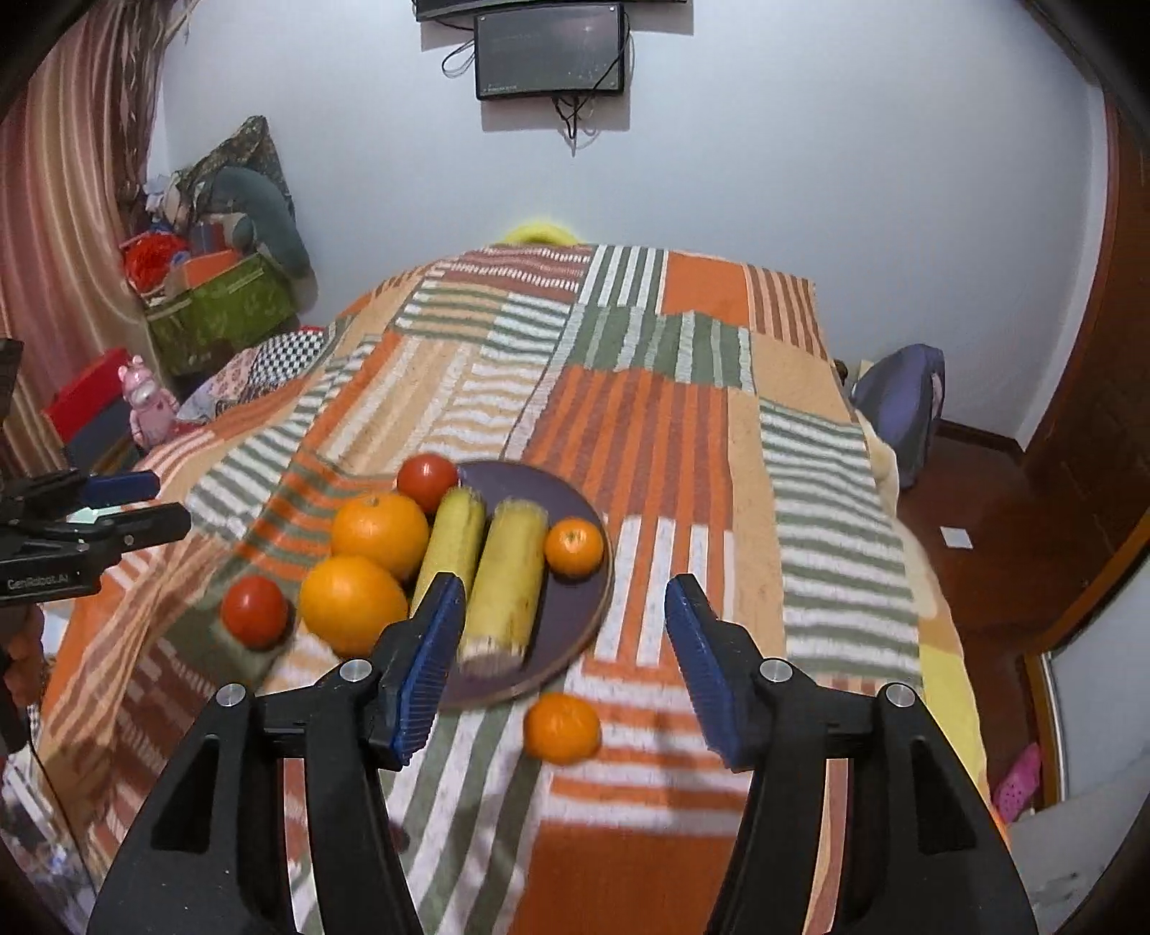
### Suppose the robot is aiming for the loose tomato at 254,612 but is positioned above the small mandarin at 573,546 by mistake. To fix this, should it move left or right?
left

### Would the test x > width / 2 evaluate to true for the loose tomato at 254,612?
no

